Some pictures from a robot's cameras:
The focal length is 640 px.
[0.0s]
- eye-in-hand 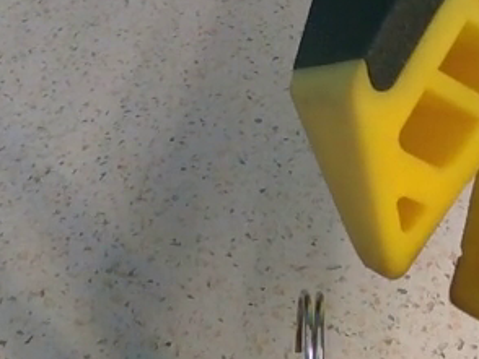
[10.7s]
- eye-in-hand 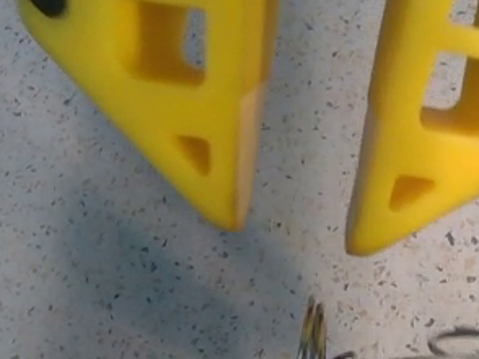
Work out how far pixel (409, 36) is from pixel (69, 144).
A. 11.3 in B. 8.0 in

A

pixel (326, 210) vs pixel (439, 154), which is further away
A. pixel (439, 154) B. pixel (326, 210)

B

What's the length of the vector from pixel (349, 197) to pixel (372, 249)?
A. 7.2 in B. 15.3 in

A

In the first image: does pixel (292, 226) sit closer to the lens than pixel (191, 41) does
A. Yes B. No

A

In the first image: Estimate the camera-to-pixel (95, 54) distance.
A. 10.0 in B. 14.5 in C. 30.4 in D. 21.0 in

B

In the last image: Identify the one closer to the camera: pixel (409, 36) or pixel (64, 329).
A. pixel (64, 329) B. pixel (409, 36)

B

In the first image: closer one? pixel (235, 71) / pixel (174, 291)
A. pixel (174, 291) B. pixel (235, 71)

A

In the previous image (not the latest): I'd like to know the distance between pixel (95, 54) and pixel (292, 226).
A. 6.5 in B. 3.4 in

A

